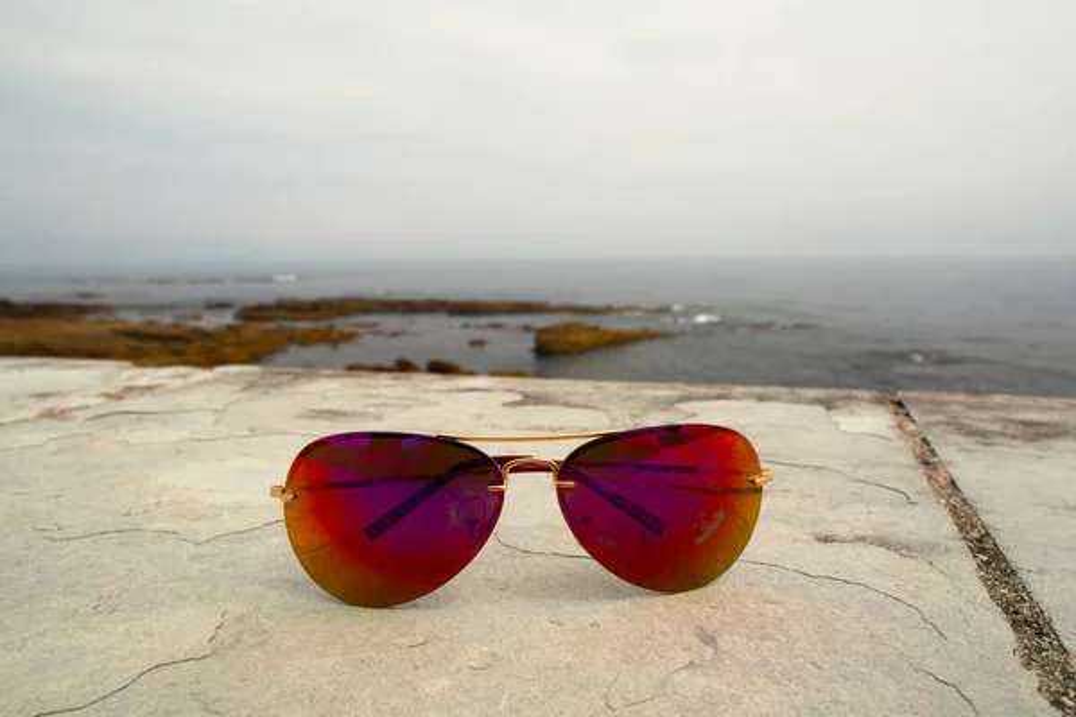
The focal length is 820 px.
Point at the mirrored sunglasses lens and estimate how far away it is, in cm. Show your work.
Position in the image: (390, 513)
Opposite edges: (287, 527), (503, 499)
Apparent size = √((503 - 287)² + (527 - 499)²) = 218 px
True size ≈ 6.1 cm
Distance from the camera = focal length × true size / apparent size = 820 × 6.1 / 218 = 22.9 cm
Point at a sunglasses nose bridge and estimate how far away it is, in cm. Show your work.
Position in the image: (529, 468)
Opposite edges: (501, 472), (572, 481)
Apparent size = √((572 - 501)² + (481 - 472)²) = 72 px
True size ≈ 2.1 cm
Distance from the camera = focal length × true size / apparent size = 820 × 2.1 / 72 = 23.9 cm
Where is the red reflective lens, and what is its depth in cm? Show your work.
Position in the image: (664, 502)
Opposite edges: (560, 504), (761, 501)
Apparent size = √((761 - 560)² + (504 - 501)²) = 201 px
True size ≈ 5.8 cm
Distance from the camera = focal length × true size / apparent size = 820 × 5.8 / 201 = 23.7 cm
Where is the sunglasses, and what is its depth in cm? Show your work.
Position in the image: (461, 488)
Opposite edges: (286, 517), (759, 495)
Apparent size = √((759 - 286)² + (517 - 495)²) = 474 px
True size ≈ 13.6 cm
Distance from the camera = focal length × true size / apparent size = 820 × 13.6 / 474 = 23.5 cm
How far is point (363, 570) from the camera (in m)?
0.228
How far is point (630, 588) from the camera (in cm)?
24.0
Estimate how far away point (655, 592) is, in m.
0.237
